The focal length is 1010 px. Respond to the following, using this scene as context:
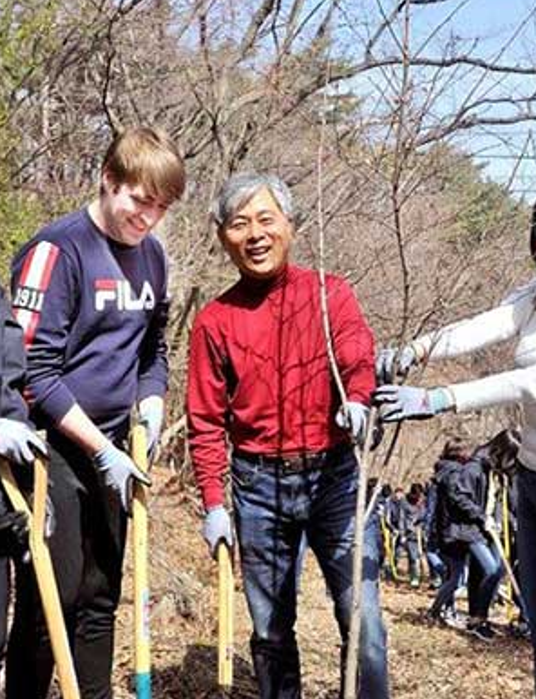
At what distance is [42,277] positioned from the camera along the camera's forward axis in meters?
2.77

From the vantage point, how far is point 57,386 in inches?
110

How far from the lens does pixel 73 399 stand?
2.81 m

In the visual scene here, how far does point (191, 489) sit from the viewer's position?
9.39m

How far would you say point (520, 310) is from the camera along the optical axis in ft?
10.2

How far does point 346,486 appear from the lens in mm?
3176

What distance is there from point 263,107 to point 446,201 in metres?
3.65

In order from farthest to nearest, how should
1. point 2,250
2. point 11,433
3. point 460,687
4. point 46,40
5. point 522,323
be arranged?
point 46,40, point 2,250, point 460,687, point 522,323, point 11,433

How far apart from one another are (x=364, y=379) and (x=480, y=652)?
344 cm

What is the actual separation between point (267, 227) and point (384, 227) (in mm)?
6136

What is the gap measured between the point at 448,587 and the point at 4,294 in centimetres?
642

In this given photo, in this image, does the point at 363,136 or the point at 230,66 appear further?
the point at 230,66

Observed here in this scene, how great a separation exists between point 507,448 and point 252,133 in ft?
13.4

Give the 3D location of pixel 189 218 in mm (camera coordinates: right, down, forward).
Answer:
(-826, -1376, 10630)

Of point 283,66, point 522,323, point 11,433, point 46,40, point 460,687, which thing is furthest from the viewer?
point 283,66

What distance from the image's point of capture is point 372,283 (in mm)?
10517

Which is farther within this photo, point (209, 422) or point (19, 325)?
point (209, 422)

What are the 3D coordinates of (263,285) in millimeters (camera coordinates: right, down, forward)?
(-14, -204, 3221)

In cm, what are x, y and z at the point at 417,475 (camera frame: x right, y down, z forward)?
(377, 317, 2544)

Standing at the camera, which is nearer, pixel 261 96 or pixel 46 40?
pixel 46 40

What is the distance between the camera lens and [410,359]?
2.92 metres

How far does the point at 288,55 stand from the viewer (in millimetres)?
10192

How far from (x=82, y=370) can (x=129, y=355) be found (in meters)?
0.16
